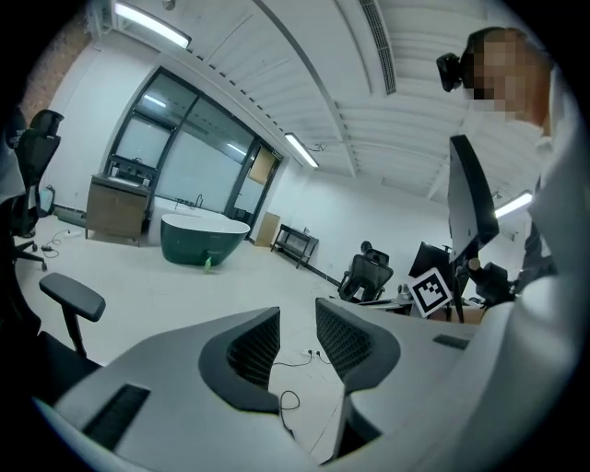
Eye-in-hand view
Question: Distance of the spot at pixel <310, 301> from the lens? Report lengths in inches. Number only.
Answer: 78.1

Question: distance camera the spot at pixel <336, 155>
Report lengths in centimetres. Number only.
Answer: 287.2

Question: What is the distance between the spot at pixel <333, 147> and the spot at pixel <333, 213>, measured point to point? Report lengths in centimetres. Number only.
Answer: 154.4

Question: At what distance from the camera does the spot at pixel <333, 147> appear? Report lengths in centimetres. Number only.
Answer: 261.3

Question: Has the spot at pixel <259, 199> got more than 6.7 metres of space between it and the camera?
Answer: no

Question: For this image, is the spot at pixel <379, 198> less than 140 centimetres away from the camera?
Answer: no

